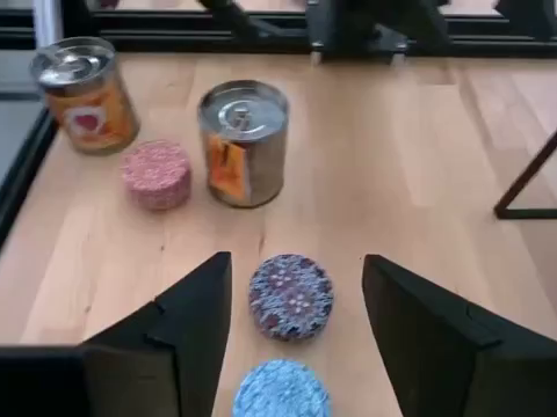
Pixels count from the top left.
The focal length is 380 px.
1. The pink patterned holder @ (156,166) is how far from the camera?
In camera coordinates, the pink patterned holder @ (156,166) has a depth of 337 mm.
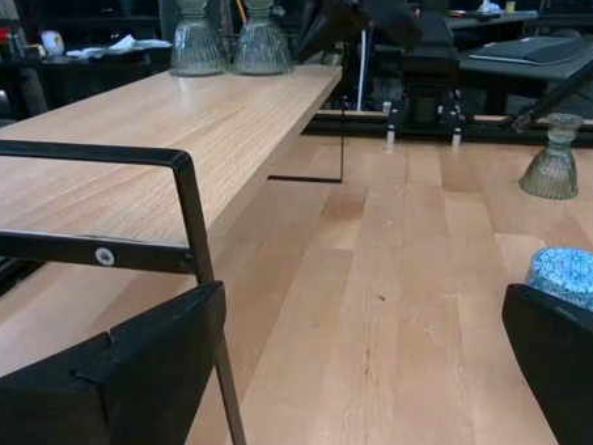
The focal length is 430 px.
2. The blue patterned candle stick holder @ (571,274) is how far from the camera?
In camera coordinates, the blue patterned candle stick holder has a depth of 325 mm.
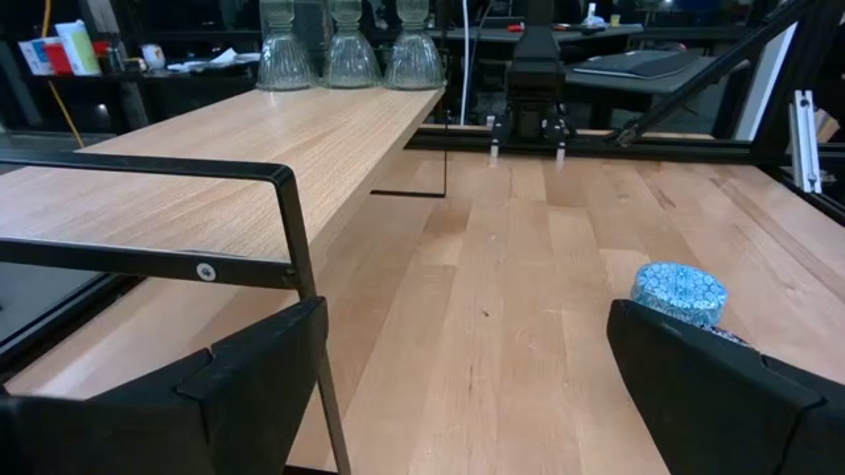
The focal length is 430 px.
3. The blue holder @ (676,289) is how far from the camera?
In camera coordinates, the blue holder has a depth of 325 mm.
